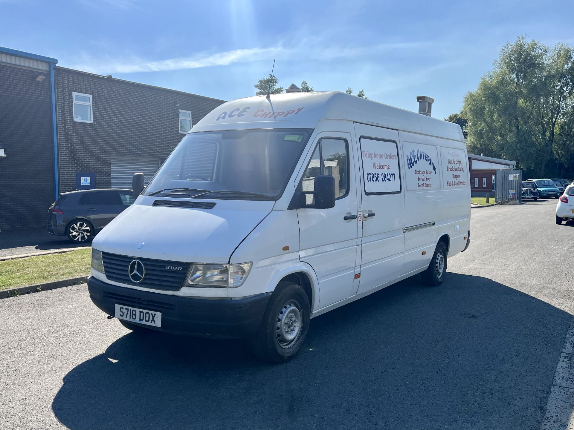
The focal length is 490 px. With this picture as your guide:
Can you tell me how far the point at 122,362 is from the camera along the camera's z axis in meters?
4.55

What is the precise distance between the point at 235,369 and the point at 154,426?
1.15 meters

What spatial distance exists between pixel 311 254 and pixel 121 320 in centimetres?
193

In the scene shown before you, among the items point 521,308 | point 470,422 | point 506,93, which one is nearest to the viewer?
point 470,422

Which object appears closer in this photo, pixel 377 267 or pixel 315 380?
pixel 315 380

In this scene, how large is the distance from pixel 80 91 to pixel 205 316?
59.1 ft

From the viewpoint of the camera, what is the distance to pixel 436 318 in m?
6.14

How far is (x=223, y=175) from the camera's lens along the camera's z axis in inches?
193

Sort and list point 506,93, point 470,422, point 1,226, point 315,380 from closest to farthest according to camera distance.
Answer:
1. point 470,422
2. point 315,380
3. point 1,226
4. point 506,93

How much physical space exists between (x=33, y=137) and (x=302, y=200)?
16703 millimetres

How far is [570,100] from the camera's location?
170 ft

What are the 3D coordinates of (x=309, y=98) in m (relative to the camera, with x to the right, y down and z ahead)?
(0.24, -1.27, 5.29)

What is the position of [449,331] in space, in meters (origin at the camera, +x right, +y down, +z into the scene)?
(1.88, 1.34, 5.61)

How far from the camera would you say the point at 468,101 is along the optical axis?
53.8 m

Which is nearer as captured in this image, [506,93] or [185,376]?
[185,376]

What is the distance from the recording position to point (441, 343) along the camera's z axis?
17.0ft

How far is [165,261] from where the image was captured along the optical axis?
4121 mm

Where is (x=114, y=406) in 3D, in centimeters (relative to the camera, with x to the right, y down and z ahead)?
(-129, 144, 365)

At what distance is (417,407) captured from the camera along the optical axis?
12.2ft

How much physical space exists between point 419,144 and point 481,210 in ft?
73.6

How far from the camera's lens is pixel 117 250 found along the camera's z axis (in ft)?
14.4

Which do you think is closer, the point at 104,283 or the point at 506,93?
the point at 104,283

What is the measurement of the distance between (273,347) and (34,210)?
55.0 ft
